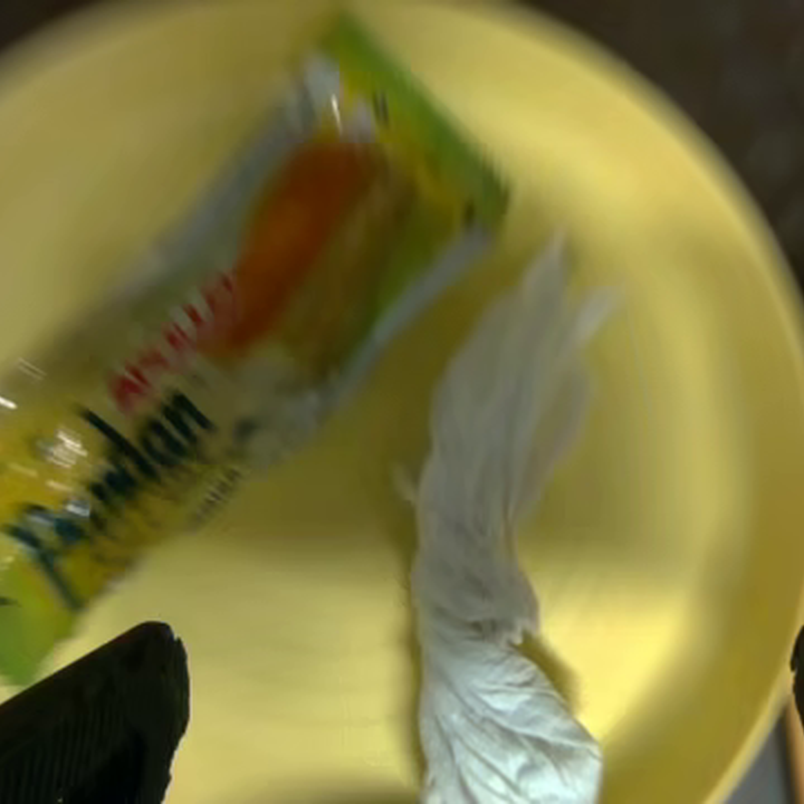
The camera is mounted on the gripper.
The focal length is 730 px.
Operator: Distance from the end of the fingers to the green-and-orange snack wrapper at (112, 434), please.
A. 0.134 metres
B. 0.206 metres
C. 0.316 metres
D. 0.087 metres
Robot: D
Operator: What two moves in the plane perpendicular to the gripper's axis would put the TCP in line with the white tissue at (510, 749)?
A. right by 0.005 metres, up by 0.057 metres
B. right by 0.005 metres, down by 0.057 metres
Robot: B
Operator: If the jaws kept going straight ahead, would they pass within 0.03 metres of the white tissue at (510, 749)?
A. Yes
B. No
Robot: B
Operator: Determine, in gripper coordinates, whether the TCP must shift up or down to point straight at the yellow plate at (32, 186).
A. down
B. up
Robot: B
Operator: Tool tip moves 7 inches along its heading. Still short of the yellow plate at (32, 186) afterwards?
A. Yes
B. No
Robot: B
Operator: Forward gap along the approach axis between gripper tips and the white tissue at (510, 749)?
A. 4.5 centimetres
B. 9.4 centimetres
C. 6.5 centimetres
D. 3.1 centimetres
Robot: D
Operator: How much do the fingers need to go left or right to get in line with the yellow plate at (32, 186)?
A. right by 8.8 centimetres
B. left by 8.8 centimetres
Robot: B
